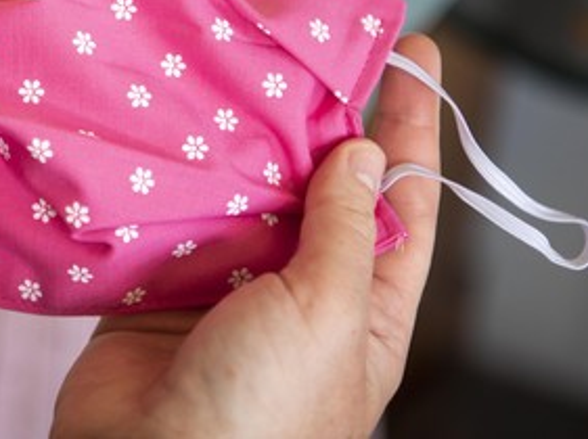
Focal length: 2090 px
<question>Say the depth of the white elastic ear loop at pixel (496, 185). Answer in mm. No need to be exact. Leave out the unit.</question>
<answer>567</answer>
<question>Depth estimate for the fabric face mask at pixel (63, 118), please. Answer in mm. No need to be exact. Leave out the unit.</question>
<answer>562</answer>
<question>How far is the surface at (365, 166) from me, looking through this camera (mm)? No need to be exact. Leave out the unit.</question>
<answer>558</answer>
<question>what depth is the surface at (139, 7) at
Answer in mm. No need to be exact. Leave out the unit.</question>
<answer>572</answer>
